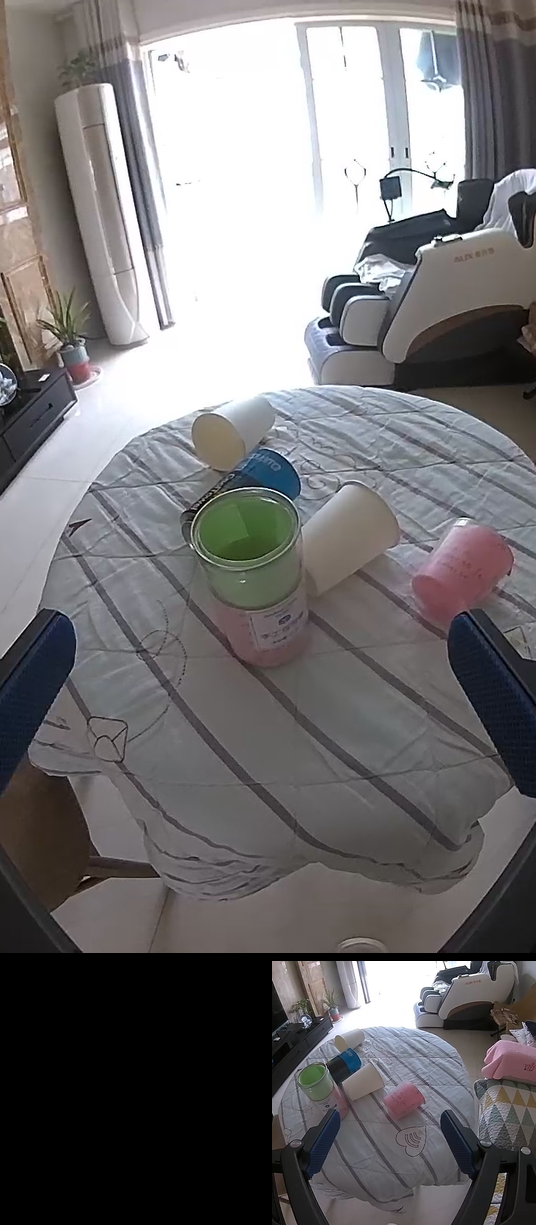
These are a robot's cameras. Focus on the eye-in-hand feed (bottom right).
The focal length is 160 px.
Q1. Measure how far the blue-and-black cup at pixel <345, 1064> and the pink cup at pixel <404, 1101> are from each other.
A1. 19.9 centimetres

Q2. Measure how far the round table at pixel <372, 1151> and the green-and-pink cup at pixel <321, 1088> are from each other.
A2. 15.7 centimetres

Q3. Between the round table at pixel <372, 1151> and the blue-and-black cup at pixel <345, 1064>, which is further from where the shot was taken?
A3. the blue-and-black cup

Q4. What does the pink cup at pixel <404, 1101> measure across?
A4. 7.5 centimetres

